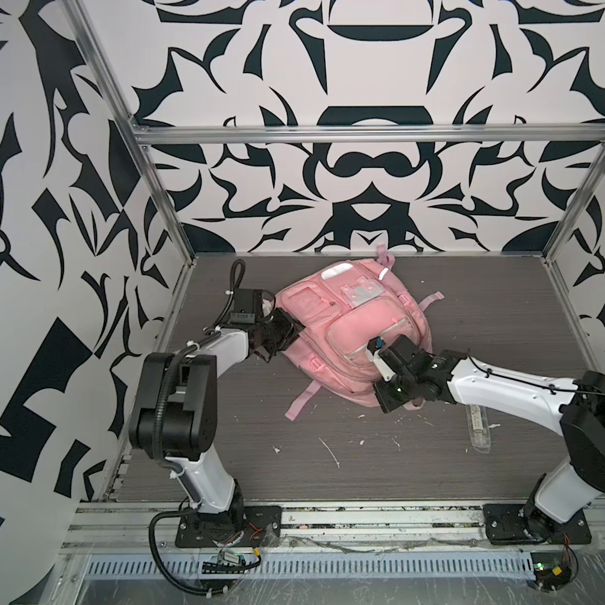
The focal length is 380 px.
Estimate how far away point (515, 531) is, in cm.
74.7
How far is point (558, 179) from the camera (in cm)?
107.7
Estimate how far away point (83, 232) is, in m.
0.81
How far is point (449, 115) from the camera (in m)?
0.94
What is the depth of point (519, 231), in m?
1.24
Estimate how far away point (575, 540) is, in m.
0.74
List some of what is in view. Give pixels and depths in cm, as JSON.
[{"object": "aluminium frame rail", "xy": [103, 528], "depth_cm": 76.6}, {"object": "white slotted cable duct", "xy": [186, 568], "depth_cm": 71.3}]
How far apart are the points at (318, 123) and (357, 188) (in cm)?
21.4
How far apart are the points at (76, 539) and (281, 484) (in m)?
0.40
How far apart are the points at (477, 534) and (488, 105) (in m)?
0.95
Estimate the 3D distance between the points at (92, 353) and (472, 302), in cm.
97.9
